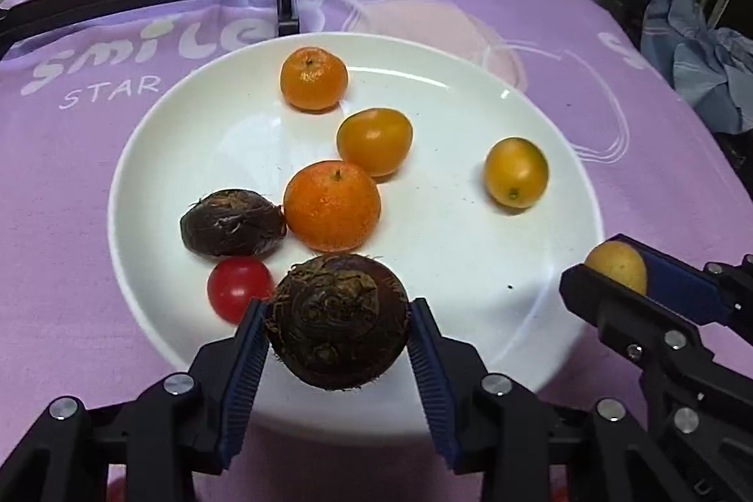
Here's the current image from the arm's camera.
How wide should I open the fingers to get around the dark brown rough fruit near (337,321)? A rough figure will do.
The physical width of the dark brown rough fruit near (337,321) comes out to 4 cm.
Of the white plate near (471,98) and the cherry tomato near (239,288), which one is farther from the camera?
Between the cherry tomato near (239,288) and the white plate near (471,98), the greater distance from the camera belongs to the white plate.
